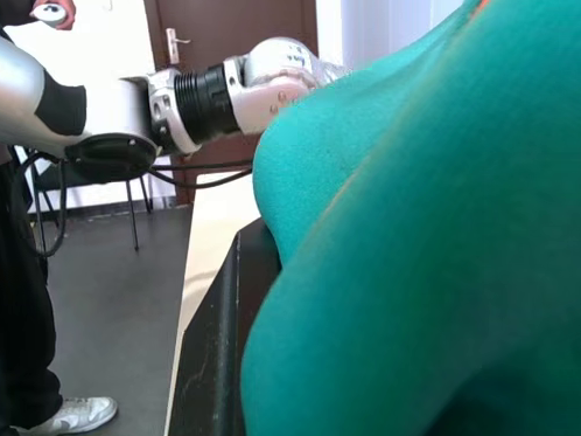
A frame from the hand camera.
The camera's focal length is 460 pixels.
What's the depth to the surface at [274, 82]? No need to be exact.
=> ~33 cm
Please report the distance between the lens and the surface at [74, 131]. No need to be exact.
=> ~31 cm
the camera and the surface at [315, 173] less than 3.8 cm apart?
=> no
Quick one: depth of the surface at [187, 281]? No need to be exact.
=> ~40 cm
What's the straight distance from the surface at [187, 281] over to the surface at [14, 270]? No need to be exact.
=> ~65 cm
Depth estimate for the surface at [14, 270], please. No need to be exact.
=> ~87 cm
